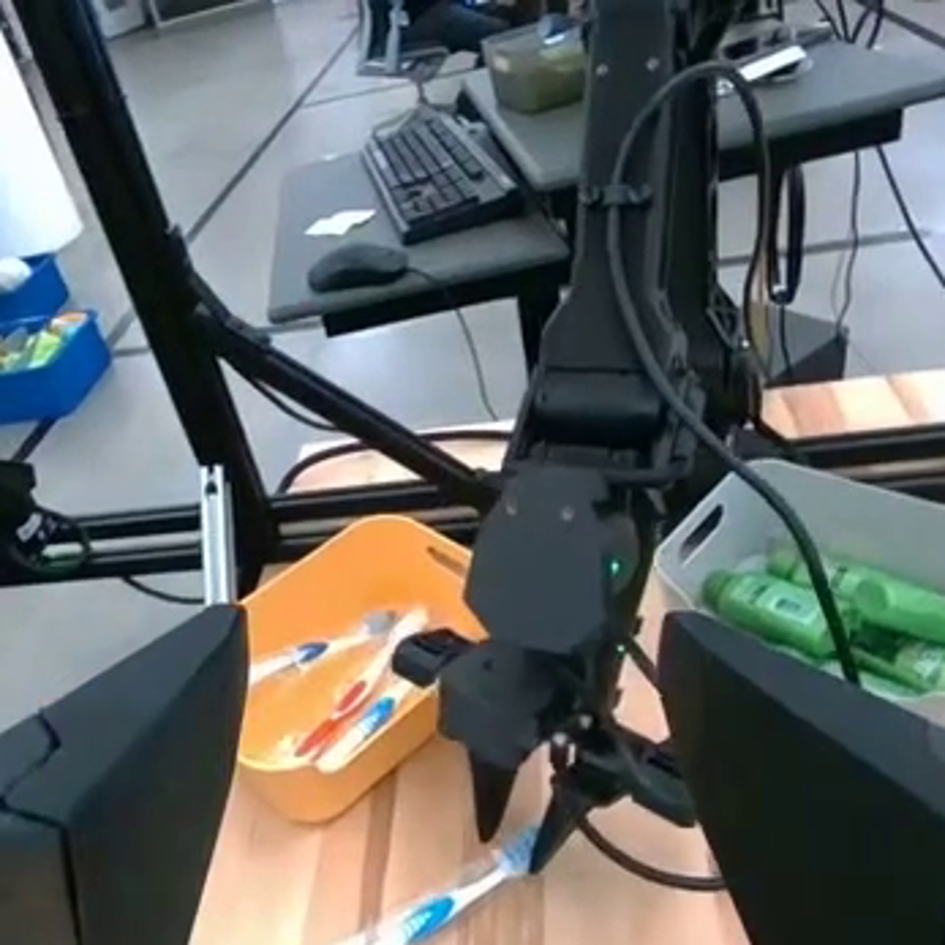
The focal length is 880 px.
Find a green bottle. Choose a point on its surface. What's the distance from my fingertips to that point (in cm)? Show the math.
Where the fingertips would meet: pixel (457, 646), depth: about 10.9 cm
Green bottle: pixel (755, 600), depth: about 56.1 cm
Forward = object depth - fingertip depth = 56.1 - 10.9 = 45.2 cm
Right of the fingertips: about 23.5 cm
Down from the fingertips: about 4.8 cm
Straight-line distance = sqrt(forward^2 + right^2 + down^2) = sqrt(45.2^2 + 23.5^2 + 4.8^2) = 51.2 cm
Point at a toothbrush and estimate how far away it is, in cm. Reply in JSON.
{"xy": [300, 654], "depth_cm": 62.0}
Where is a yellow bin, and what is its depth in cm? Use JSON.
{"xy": [385, 567], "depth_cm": 65.6}
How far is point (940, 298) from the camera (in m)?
2.478
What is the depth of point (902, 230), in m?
2.832
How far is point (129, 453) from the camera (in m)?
2.847
